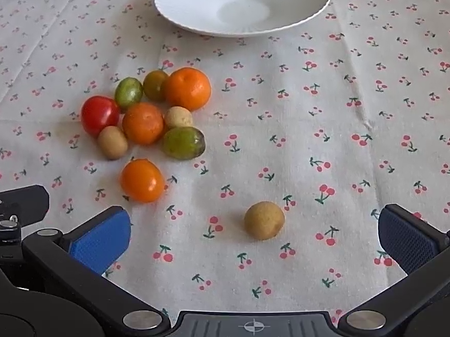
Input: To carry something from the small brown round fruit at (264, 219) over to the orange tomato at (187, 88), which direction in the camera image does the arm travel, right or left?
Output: left
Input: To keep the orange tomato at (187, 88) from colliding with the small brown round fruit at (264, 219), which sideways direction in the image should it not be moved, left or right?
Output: right
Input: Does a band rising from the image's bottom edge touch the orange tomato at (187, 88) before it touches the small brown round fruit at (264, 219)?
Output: no
